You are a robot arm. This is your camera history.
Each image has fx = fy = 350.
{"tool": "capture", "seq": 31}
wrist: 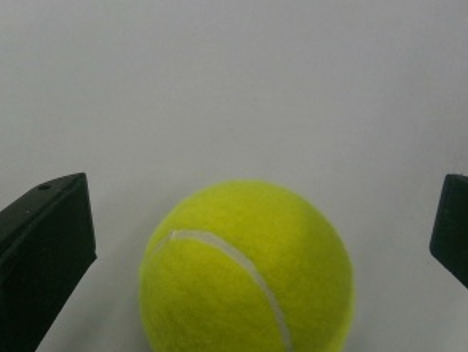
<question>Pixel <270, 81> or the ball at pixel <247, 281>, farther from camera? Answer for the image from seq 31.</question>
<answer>pixel <270, 81></answer>
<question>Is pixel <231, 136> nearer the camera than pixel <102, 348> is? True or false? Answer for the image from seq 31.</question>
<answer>false</answer>
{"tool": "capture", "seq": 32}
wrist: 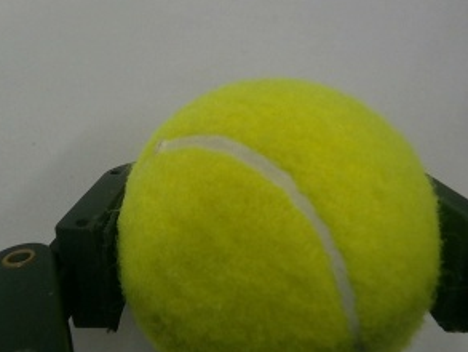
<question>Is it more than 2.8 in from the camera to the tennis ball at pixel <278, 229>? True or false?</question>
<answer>false</answer>
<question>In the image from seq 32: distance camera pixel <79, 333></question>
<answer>4 in</answer>
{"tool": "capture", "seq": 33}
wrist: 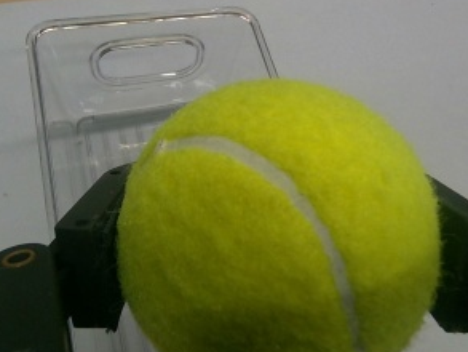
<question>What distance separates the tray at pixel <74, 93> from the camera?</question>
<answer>7 in</answer>
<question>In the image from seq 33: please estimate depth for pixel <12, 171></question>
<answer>8 in</answer>
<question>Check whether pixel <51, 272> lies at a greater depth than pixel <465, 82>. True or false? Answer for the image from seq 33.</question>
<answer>false</answer>
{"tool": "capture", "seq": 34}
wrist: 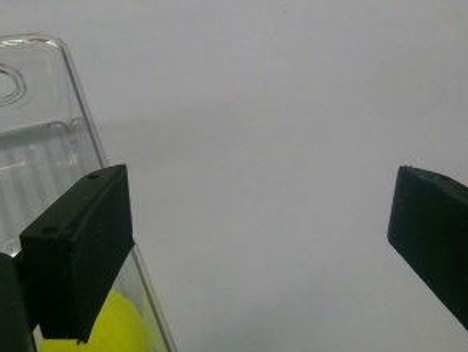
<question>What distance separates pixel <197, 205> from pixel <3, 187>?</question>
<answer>5 in</answer>
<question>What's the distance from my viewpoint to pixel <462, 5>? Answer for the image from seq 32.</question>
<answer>7 in</answer>
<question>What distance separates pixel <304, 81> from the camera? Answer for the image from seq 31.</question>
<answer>8 in</answer>
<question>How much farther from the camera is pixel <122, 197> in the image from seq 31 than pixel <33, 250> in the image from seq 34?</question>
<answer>3 in</answer>
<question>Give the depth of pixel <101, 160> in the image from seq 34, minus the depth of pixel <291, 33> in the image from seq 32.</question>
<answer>3 in</answer>
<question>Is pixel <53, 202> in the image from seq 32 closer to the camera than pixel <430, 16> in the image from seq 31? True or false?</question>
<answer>true</answer>
